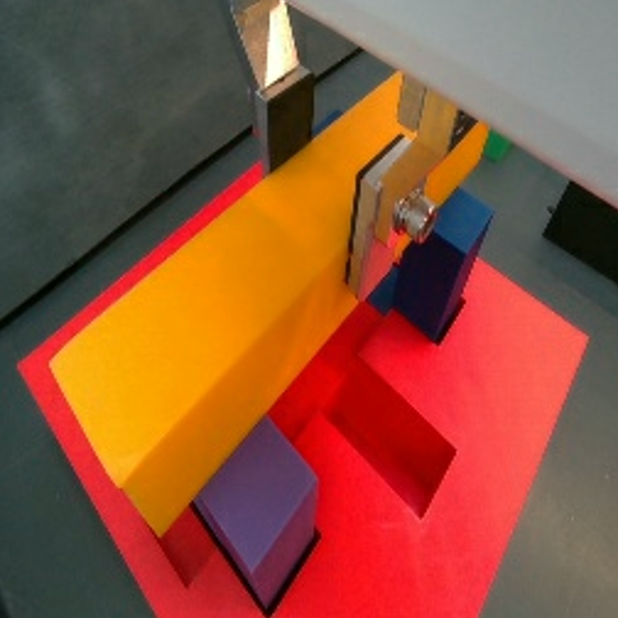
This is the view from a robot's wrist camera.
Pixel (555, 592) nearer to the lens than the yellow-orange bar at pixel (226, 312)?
No.
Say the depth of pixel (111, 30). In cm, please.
31.8 centimetres.
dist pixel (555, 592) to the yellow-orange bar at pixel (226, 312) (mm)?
218 millimetres.
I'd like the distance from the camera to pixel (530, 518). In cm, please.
22.7 centimetres.
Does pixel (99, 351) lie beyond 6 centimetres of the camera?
Yes.
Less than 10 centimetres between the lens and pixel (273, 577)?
No.
